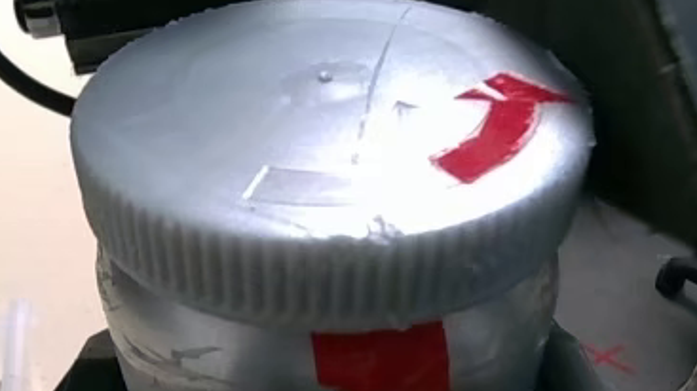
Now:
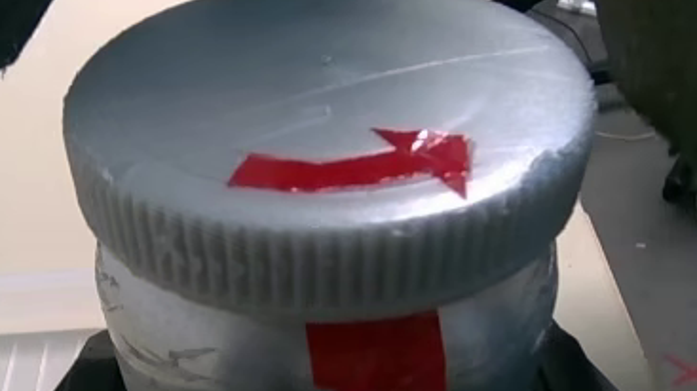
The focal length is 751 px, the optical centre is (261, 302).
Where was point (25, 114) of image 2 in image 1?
out of view
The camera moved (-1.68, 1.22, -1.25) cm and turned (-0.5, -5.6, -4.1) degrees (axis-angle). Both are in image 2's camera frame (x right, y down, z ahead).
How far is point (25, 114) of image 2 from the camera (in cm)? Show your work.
Same point in image 1: out of view, so can't triangulate
Depth by eye ≈ 45.6 cm
